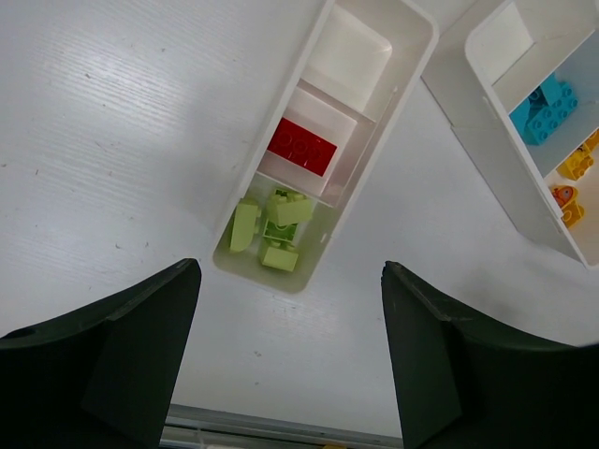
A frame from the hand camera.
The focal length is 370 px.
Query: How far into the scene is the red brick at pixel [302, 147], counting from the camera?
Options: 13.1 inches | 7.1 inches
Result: 13.1 inches
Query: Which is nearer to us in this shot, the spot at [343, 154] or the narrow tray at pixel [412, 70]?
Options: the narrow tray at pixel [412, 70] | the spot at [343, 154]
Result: the narrow tray at pixel [412, 70]
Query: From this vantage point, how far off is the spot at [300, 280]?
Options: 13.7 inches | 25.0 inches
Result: 13.7 inches
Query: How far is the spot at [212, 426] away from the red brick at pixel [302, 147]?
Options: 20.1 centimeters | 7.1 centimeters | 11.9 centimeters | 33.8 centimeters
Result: 33.8 centimeters
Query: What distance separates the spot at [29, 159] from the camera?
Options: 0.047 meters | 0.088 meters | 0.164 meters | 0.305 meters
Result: 0.305 meters
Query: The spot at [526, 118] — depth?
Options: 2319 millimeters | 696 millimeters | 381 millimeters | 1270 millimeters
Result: 381 millimeters
